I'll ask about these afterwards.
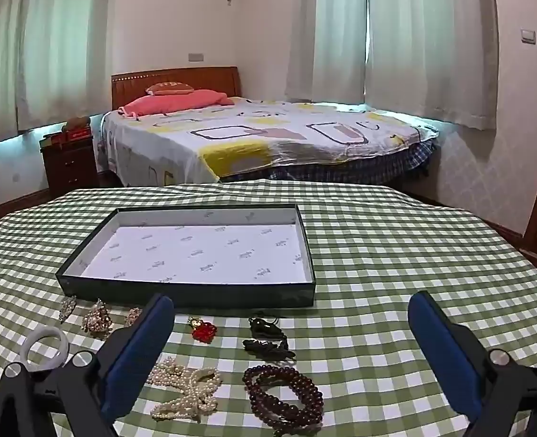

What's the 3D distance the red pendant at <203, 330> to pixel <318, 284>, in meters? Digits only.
0.151
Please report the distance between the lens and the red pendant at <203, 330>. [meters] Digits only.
0.273
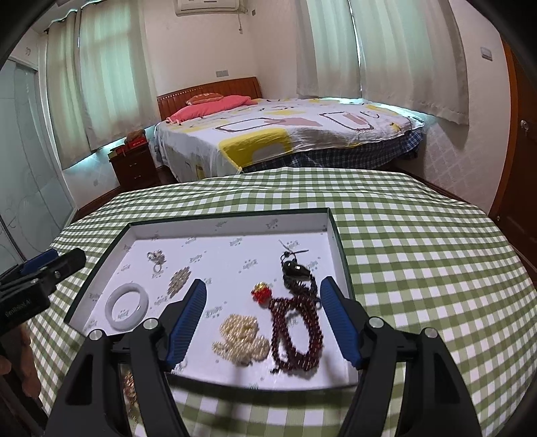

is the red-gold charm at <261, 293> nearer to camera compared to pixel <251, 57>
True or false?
true
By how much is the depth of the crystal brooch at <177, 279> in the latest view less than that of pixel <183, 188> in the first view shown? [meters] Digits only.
0.448
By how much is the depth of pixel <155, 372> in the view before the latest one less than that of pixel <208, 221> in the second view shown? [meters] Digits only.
0.062
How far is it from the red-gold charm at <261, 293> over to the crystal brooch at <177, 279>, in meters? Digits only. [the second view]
0.115
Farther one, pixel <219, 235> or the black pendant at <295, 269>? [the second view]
pixel <219, 235>
